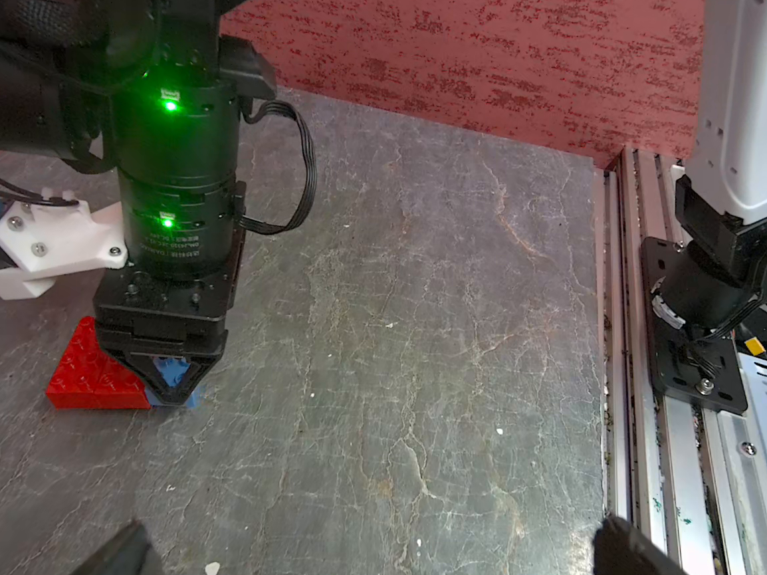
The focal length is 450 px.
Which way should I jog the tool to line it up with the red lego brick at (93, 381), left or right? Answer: Left.
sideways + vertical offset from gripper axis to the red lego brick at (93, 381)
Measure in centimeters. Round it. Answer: 20 centimeters left, 11 centimeters down.
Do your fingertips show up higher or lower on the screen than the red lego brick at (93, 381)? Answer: Lower.
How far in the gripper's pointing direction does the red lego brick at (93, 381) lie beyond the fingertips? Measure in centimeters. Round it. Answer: Approximately 19 centimeters.
